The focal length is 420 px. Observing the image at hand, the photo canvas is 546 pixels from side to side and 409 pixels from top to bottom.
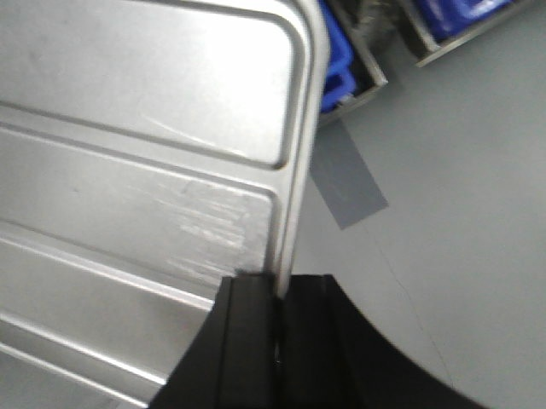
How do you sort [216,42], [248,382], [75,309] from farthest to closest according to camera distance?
1. [75,309]
2. [216,42]
3. [248,382]

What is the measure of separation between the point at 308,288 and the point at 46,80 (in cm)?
9.5

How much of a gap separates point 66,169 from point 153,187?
0.099ft

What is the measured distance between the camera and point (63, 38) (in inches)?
4.60

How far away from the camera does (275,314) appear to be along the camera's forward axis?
0.096 meters

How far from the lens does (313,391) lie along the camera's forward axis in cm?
7.2

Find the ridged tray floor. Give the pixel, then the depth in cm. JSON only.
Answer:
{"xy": [146, 128], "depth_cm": 11.8}

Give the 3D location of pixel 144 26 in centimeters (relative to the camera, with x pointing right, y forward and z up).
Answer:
(-3.3, 10.9, 4.2)

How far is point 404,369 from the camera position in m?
0.071

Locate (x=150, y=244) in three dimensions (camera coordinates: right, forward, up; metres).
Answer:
(-0.038, 0.130, -0.017)

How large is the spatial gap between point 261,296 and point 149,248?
0.048m

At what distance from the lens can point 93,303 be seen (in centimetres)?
14.4

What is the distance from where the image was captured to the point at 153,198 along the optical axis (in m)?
0.125

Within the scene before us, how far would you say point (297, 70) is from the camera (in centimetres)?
11.2

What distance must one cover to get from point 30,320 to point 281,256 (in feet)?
0.344

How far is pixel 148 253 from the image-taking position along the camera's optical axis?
0.431 ft

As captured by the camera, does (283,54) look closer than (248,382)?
No

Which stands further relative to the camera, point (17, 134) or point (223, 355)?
point (17, 134)
